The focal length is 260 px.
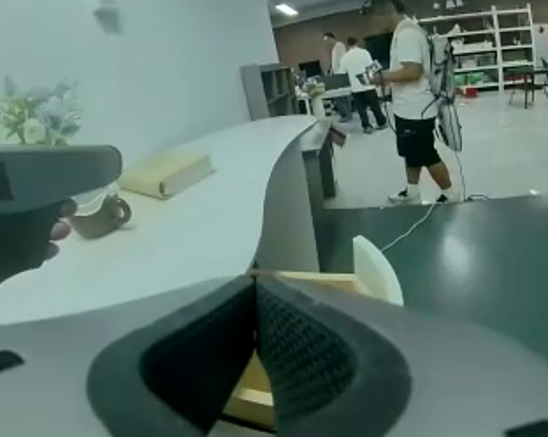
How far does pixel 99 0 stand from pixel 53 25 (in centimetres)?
18.6

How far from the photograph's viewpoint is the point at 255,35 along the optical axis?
5.680 ft

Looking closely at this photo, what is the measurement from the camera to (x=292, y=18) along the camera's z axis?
3994mm

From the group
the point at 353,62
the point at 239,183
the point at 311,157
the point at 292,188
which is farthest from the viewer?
the point at 353,62

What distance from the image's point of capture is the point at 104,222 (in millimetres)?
408

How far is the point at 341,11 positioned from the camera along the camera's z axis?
3.794 meters

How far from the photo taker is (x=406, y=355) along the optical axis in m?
0.062

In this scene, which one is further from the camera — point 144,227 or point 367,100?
point 367,100

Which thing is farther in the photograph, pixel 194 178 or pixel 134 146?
pixel 134 146

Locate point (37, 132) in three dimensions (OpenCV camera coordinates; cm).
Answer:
(-39.1, -11.9, 32.7)

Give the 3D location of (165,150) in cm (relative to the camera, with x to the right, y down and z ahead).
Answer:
(-42.9, -25.8, 97.1)

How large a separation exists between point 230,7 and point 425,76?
4.484 ft

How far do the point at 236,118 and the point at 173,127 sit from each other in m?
0.586

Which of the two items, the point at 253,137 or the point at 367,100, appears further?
the point at 367,100

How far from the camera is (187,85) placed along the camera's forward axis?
41.27 inches

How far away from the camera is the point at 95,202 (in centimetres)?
38.8

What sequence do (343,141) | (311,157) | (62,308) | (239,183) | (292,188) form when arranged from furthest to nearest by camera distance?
(343,141) → (311,157) → (292,188) → (239,183) → (62,308)

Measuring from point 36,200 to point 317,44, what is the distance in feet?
17.062

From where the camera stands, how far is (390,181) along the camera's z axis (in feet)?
7.626

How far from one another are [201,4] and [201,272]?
1440mm

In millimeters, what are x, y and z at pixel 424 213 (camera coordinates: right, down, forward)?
(917, 1, 1544)

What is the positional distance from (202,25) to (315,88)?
1315 millimetres

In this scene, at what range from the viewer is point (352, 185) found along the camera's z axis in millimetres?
2442
